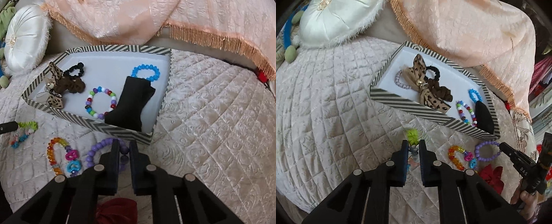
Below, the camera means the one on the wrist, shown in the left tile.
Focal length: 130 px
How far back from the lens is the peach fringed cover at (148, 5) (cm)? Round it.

24 centimetres.

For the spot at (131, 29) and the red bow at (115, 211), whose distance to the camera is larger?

The spot at (131, 29).

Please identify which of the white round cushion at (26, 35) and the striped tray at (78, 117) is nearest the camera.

The striped tray.

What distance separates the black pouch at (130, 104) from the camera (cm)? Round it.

17 centimetres.

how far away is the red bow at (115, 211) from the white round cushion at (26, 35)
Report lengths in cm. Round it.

60 centimetres.

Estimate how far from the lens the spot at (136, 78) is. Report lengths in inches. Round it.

8 inches.

